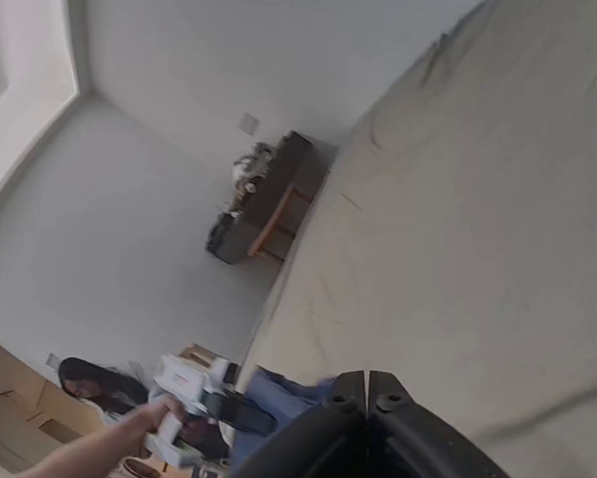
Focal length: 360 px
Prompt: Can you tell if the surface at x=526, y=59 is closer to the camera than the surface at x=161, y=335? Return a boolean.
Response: True

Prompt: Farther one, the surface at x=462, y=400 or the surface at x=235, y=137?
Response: surface at x=235, y=137

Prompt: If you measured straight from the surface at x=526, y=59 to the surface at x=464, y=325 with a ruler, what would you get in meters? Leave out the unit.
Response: 0.540

